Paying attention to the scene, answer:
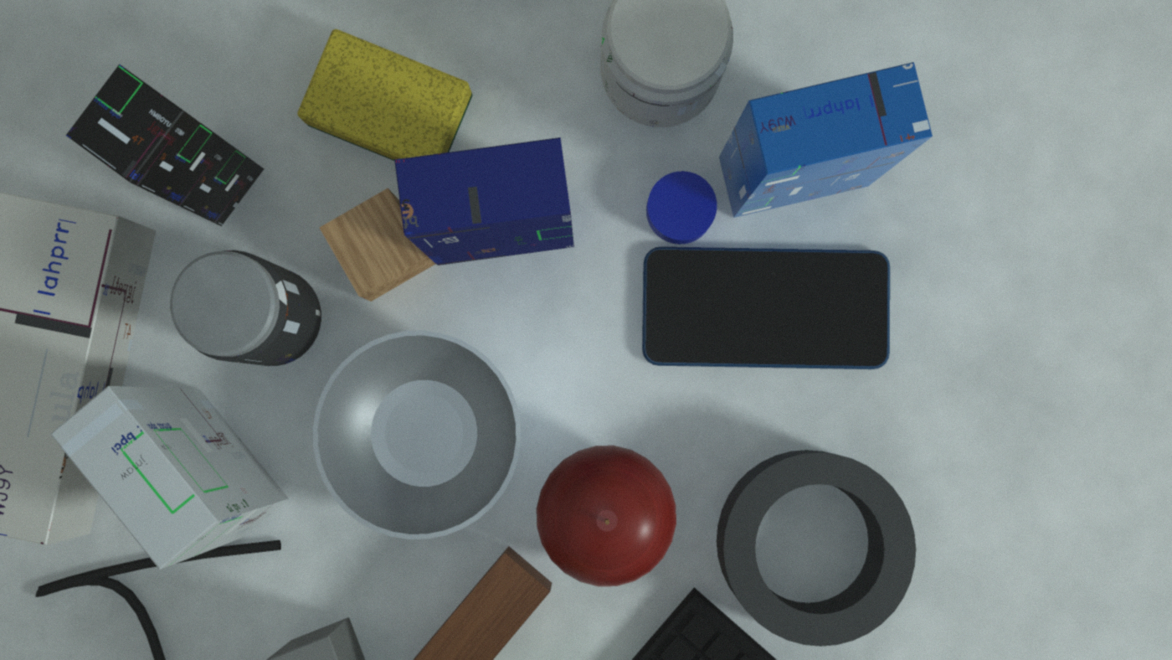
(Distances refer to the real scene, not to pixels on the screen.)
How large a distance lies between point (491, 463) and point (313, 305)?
0.14 meters

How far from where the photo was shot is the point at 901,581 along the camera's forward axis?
32.34 inches

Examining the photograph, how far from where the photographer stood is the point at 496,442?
0.86 m

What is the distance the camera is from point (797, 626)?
82.0cm

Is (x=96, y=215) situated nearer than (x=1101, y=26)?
Yes

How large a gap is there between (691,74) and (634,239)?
132mm

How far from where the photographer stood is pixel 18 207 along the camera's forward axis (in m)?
0.81

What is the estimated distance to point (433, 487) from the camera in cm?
86.8

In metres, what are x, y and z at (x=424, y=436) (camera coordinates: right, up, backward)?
(-0.101, -0.066, -0.870)

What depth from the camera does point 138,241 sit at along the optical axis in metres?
0.85

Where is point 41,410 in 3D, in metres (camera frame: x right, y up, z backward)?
(-0.313, -0.047, -0.804)

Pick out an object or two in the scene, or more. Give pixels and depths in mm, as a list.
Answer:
- bowl (417, 435): 870 mm
- box (486, 202): 719 mm

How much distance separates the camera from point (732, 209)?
2.867 feet

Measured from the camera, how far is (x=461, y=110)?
34.10 inches

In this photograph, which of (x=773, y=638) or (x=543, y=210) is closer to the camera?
(x=543, y=210)

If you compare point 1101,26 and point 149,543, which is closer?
point 149,543

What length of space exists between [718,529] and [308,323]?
11.01 inches

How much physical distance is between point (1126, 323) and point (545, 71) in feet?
1.31
